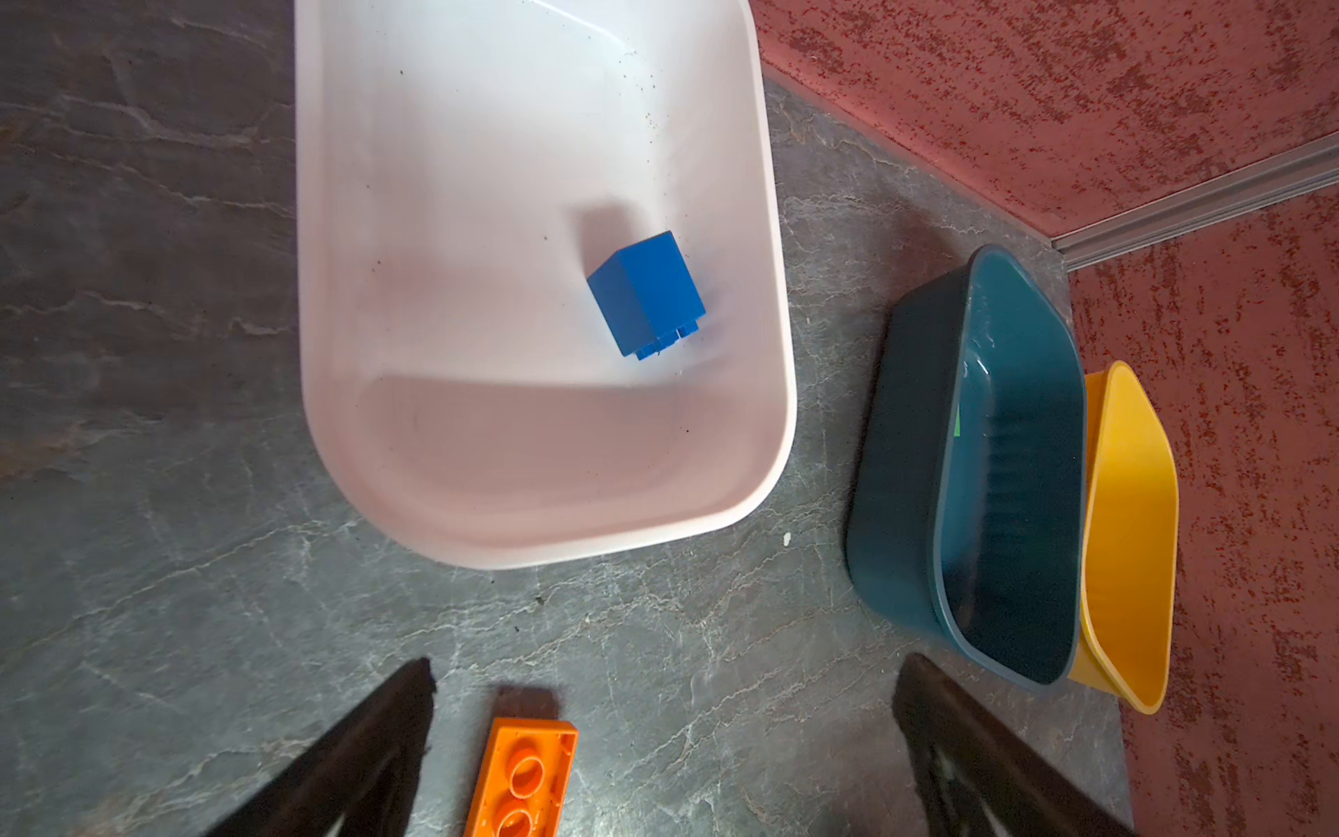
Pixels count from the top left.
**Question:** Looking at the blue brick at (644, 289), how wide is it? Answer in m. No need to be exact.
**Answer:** I'd estimate 0.04m.

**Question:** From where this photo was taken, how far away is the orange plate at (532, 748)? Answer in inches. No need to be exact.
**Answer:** Depth: 7in.

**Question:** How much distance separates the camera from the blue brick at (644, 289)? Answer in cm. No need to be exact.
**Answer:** Maybe 20cm.

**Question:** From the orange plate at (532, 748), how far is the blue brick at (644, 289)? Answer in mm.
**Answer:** It's about 174mm.

